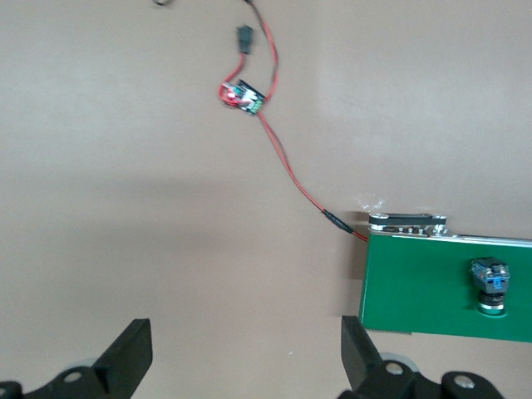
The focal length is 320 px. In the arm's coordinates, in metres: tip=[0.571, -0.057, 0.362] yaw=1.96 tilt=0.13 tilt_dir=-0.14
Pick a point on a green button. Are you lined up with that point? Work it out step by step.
Green button: pixel (490, 287)
Going straight down, the gripper lands at: (277, 196)
Gap right in the image ≈ 0.294 m
Gap up in the image ≈ -0.110 m
Image right, in the arm's axes = (cos(yaw), sin(yaw)) = (cos(1.96), sin(1.96)) = (-0.379, 0.925)
Image up, in the arm's axes = (-sin(yaw), cos(yaw)) = (-0.925, -0.379)
Move = gap right × image right + gap up × image up = 0.294 × (-0.379, 0.925) + (-0.110) × (-0.925, -0.379) = (-0.010, 0.314) m
New position = tip + move = (0.571, -0.057) + (-0.010, 0.314) = (0.561, 0.257) m
Length of the move = √((-0.010)² + 0.314²) = 0.314 m
Lined up (within 0.02 m)? 0.314 ≥ 0.02, so no
